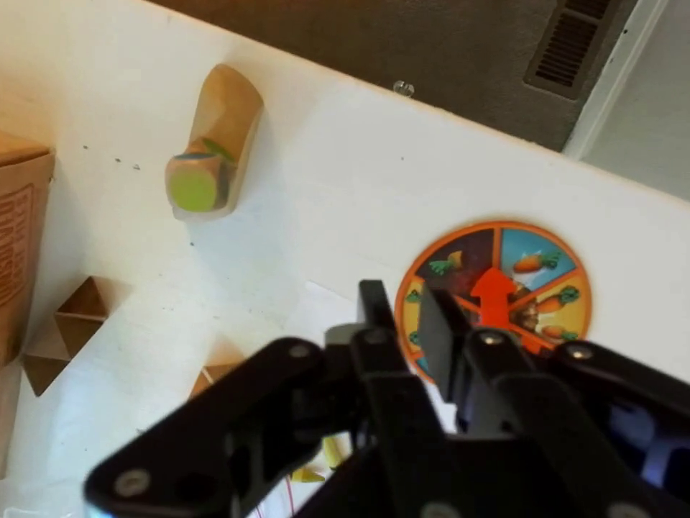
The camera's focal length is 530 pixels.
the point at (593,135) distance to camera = 122 cm
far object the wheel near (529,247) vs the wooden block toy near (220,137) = The wheel
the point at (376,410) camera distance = 9 cm
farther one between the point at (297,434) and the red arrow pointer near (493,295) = The red arrow pointer near (493,295)
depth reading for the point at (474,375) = 13 cm
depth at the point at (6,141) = 22 cm
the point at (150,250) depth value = 26 cm
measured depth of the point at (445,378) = 15 cm
